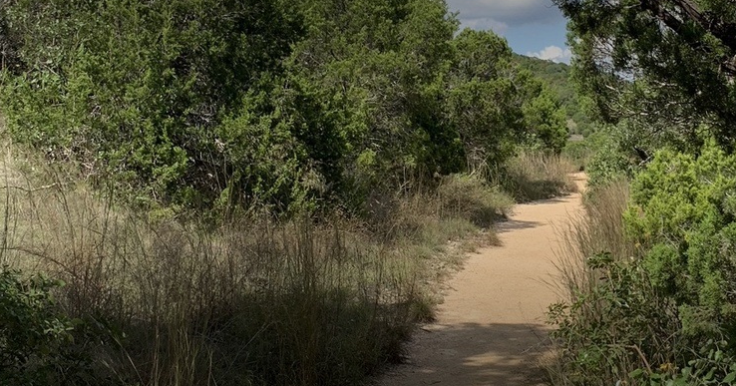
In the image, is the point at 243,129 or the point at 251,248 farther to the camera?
the point at 243,129

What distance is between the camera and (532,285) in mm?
10109

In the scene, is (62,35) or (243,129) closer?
(243,129)

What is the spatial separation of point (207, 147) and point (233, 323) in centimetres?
428

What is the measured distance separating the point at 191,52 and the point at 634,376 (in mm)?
6873

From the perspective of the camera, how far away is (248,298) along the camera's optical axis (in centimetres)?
616

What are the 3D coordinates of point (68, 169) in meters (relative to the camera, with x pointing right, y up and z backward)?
(-3.27, 0.27, -9.55)

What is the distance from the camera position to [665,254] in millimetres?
4708

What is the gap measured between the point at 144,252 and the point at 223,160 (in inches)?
165

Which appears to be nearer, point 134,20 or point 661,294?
point 661,294

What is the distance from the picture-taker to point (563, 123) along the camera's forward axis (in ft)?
80.5

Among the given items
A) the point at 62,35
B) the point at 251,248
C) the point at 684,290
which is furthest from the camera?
the point at 62,35

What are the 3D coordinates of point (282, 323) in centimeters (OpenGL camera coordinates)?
(-57, -88, -578)

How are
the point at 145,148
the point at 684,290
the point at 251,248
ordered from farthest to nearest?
the point at 145,148 → the point at 251,248 → the point at 684,290

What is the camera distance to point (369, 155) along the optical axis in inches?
502

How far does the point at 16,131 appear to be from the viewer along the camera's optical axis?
10.0m

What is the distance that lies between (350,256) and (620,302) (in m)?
3.99

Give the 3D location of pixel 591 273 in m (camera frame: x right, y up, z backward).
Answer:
(1.78, -0.64, -6.63)

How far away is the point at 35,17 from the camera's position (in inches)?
508

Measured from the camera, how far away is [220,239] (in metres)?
8.04

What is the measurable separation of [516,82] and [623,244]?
1106cm

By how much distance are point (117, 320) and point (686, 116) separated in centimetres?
340

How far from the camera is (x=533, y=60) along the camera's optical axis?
198ft
